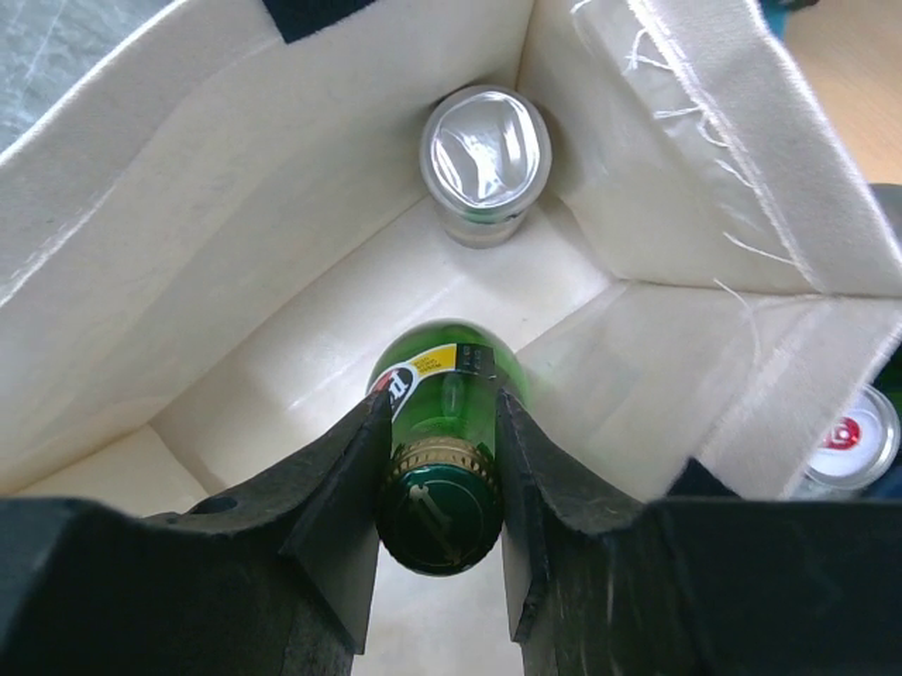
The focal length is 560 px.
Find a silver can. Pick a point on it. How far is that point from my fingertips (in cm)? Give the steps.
Where the fingertips would meet: pixel (441, 403), depth ≈ 14.9 cm
Silver can: pixel (486, 144), depth ≈ 22.6 cm
Forward = object depth - fingertip depth = 22.6 - 14.9 = 7.7 cm
Right of the fingertips ≈ 1.6 cm
Down from the fingertips ≈ -9.6 cm
Straight-line distance = √(forward² + right² + down²) = √(7.7² + 1.6² + (-9.6)²) = 12.4 cm
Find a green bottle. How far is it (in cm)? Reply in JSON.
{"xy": [443, 372], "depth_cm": 15.6}
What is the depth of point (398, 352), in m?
0.181
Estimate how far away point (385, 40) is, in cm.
16.3
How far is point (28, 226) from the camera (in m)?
0.130
